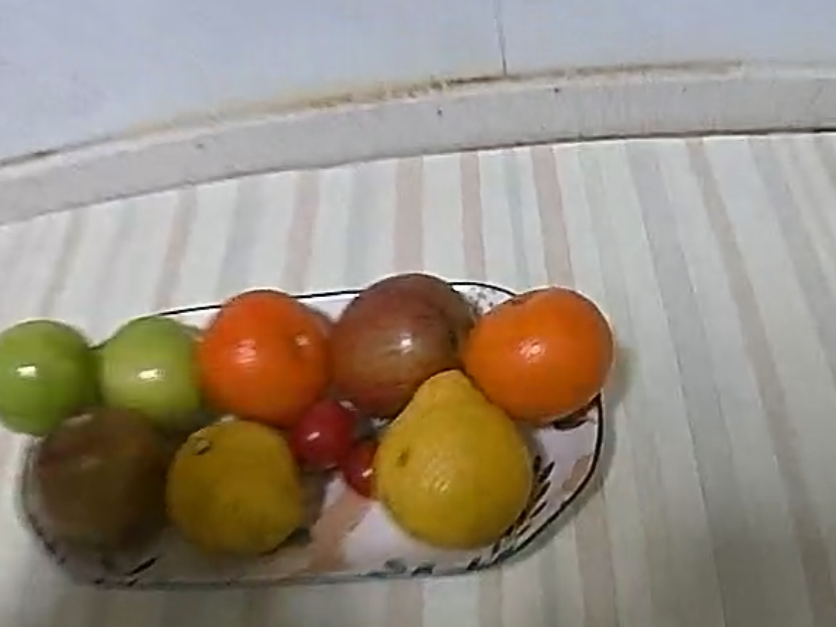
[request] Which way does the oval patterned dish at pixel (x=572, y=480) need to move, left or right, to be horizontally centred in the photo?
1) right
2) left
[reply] 2
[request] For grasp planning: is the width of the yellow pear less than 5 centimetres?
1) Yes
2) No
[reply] 2
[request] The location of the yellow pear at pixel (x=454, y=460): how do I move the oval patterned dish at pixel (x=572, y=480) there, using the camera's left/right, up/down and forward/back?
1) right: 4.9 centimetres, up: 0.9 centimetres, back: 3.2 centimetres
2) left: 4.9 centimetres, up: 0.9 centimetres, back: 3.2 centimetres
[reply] 2
